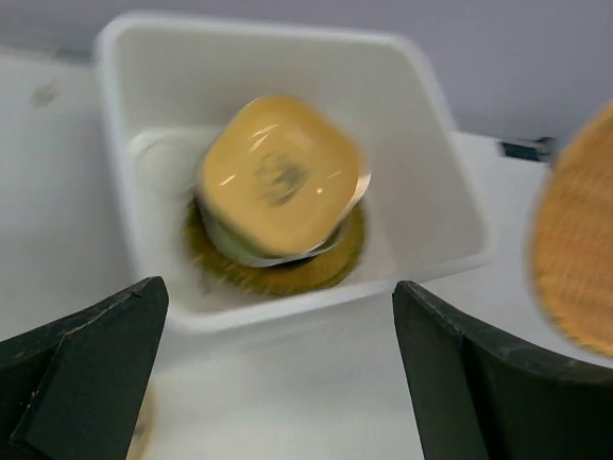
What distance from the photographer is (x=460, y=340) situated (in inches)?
3.56

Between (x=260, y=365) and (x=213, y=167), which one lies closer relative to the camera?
(x=213, y=167)

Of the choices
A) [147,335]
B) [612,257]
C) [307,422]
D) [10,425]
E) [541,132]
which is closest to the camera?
[10,425]

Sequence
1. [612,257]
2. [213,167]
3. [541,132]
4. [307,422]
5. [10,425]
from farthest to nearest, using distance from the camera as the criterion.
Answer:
[541,132] → [307,422] → [213,167] → [612,257] → [10,425]

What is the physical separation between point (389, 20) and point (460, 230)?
0.958ft

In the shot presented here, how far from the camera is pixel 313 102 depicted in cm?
53.8

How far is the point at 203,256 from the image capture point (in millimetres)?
398

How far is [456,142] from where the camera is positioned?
1.454 ft

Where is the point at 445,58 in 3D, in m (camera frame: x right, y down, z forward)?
(0.203, -0.249, 0.619)

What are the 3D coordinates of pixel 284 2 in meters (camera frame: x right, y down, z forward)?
(-0.027, -0.266, 0.493)

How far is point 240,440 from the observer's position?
420 millimetres

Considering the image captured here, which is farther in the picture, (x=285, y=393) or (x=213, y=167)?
(x=285, y=393)

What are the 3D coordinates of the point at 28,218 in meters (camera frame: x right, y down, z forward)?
(-0.290, -0.012, 0.422)

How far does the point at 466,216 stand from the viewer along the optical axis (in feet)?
1.409

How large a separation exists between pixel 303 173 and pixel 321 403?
25.8 cm

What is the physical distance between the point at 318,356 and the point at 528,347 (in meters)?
0.422

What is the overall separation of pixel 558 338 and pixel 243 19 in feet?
2.112

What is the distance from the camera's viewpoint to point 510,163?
0.773 m

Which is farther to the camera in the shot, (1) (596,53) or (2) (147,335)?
(1) (596,53)

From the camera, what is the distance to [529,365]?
7.3cm

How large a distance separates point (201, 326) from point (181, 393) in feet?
0.561

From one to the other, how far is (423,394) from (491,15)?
0.584 meters

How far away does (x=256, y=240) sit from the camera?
39.0 centimetres
